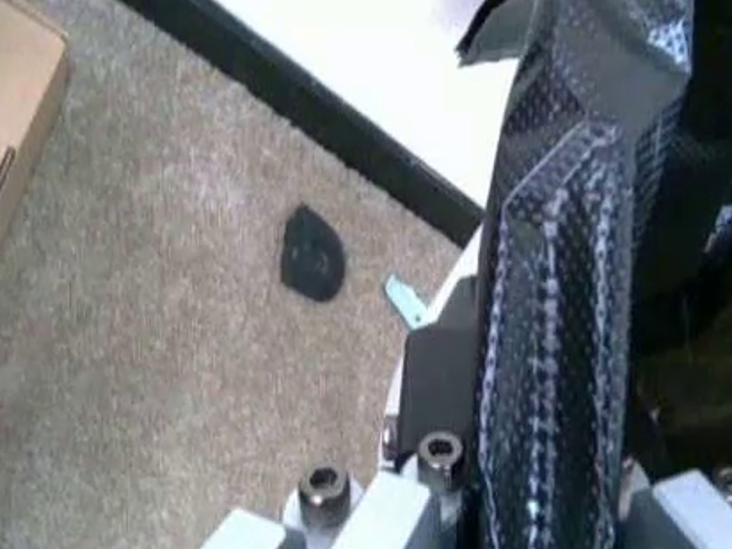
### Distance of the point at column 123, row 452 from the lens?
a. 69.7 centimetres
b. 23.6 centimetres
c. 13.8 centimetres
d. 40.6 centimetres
d. 40.6 centimetres

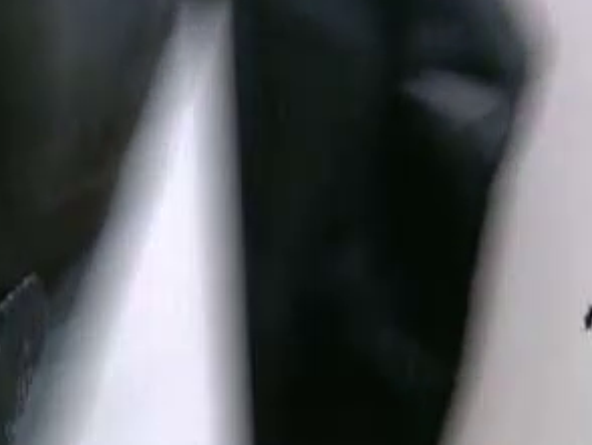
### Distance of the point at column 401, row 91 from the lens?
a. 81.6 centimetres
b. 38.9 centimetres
b. 38.9 centimetres

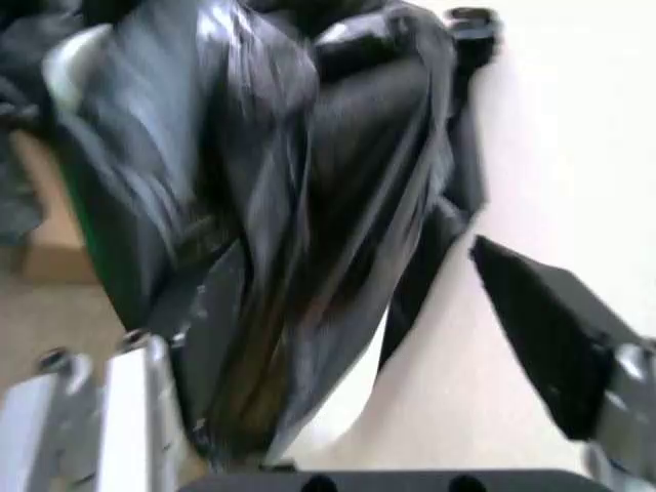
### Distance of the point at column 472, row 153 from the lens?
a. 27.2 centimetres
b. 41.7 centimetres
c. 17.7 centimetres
b. 41.7 centimetres

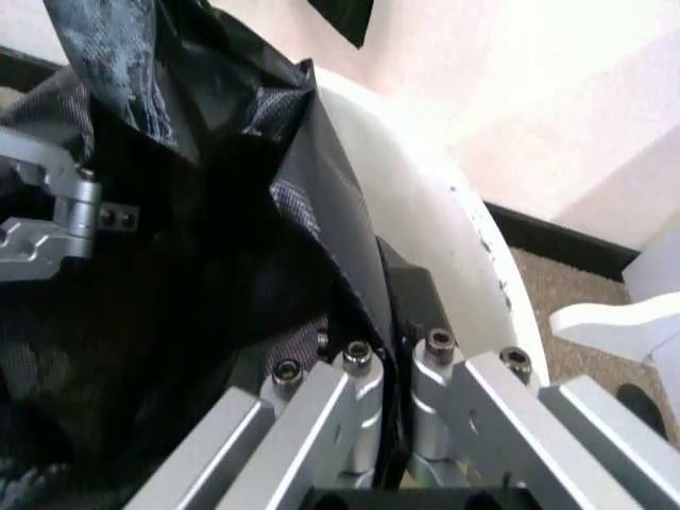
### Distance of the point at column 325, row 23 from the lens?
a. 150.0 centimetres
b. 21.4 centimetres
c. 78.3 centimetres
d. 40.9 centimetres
d. 40.9 centimetres

